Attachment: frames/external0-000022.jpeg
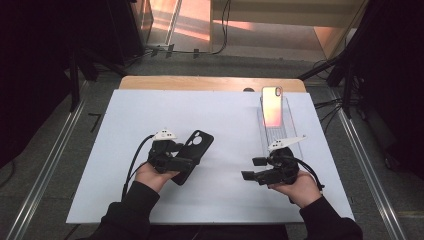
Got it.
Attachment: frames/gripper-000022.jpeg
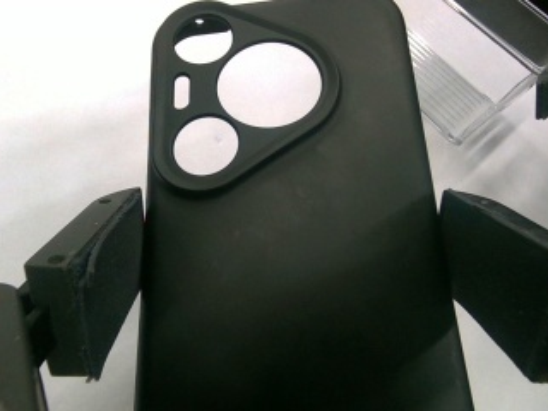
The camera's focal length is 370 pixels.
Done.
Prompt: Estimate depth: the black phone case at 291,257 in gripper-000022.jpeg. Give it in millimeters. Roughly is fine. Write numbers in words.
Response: eighty-eight millimetres

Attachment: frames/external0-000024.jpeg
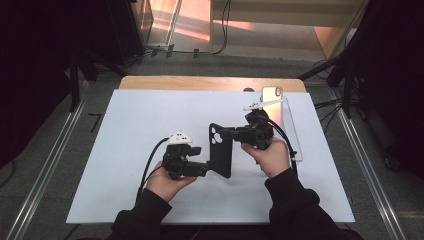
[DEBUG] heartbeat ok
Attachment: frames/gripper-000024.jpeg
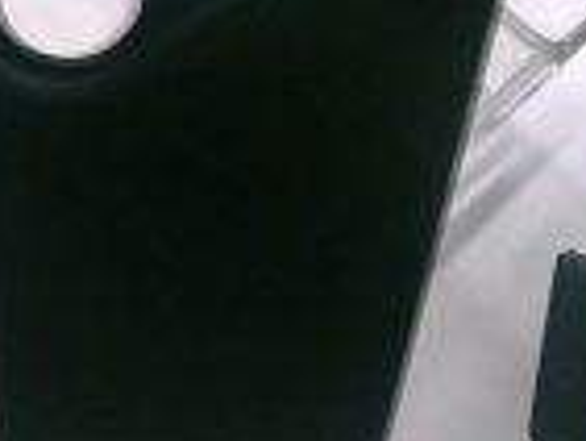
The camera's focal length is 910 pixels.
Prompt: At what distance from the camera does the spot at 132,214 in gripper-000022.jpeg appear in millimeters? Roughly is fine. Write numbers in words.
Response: eighty-four millimetres

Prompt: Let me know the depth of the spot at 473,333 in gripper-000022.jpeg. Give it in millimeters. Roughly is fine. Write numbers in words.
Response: two hundred thirteen millimetres

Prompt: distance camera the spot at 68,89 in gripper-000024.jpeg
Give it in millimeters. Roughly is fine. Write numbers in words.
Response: one hundred eighteen millimetres

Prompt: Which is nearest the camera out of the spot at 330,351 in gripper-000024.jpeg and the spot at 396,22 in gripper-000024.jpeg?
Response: the spot at 396,22 in gripper-000024.jpeg

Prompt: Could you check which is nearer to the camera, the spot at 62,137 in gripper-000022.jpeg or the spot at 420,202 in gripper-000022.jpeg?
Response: the spot at 420,202 in gripper-000022.jpeg

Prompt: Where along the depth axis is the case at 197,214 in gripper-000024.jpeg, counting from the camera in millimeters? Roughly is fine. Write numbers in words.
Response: one hundred thirty-four millimetres

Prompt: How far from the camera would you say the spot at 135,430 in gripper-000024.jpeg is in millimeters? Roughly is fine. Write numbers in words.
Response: one hundred fifty-three millimetres

